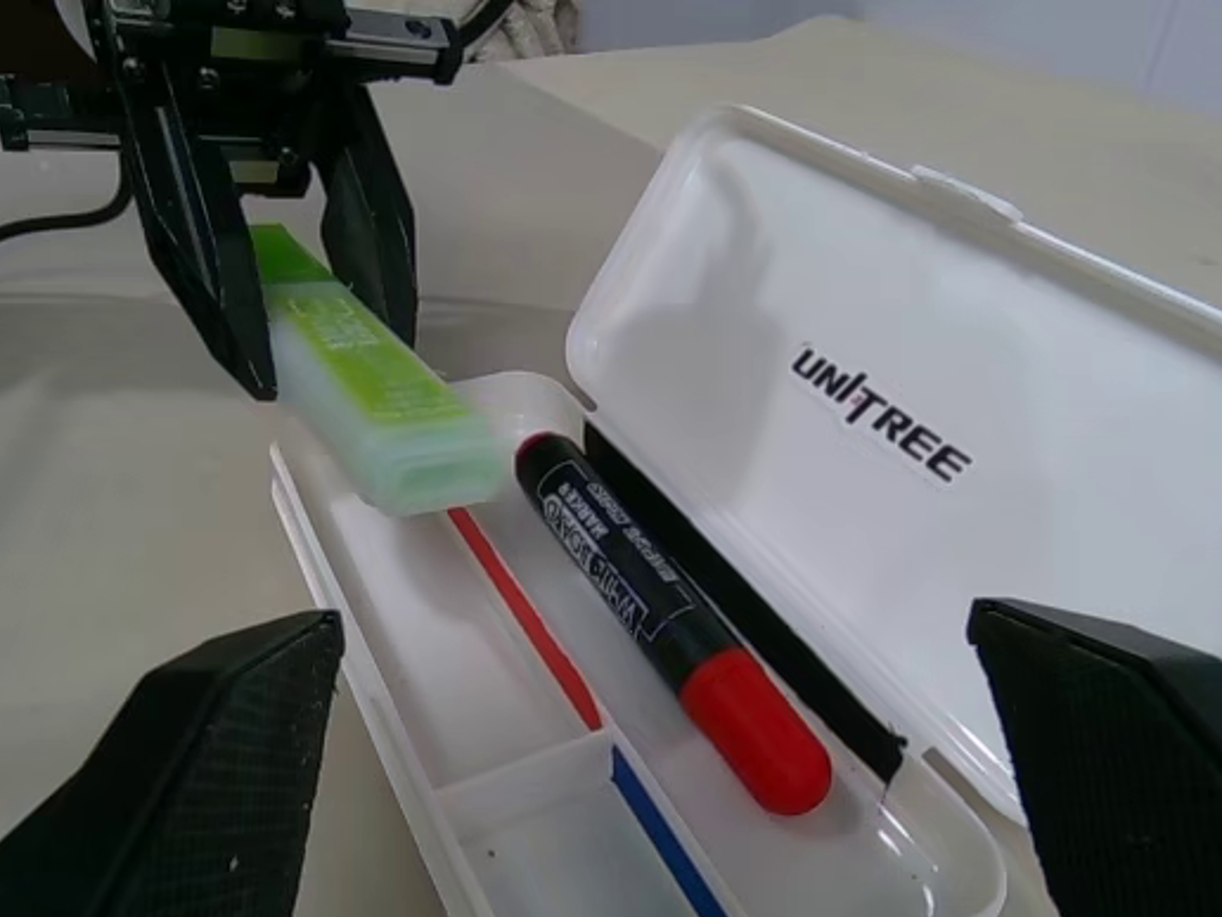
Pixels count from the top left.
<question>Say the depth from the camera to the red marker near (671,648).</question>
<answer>I'd estimate 15.2cm.</answer>
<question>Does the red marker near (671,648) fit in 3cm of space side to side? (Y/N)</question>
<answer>Y</answer>
